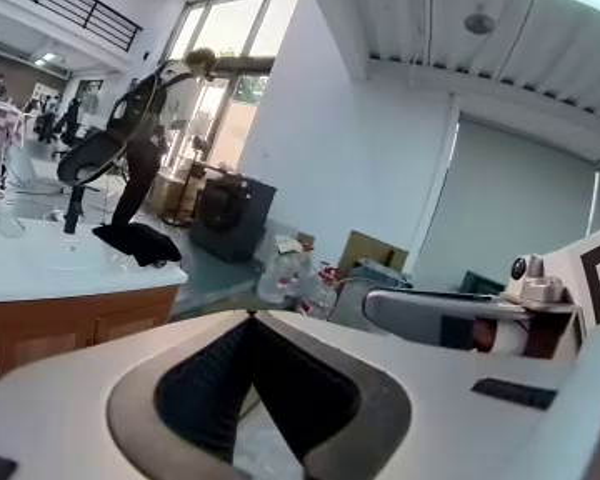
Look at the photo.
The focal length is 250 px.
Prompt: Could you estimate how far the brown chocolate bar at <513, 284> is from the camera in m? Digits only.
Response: not in frame

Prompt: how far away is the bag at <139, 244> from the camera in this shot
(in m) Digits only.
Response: 0.77

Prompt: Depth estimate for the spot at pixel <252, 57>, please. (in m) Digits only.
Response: 3.34

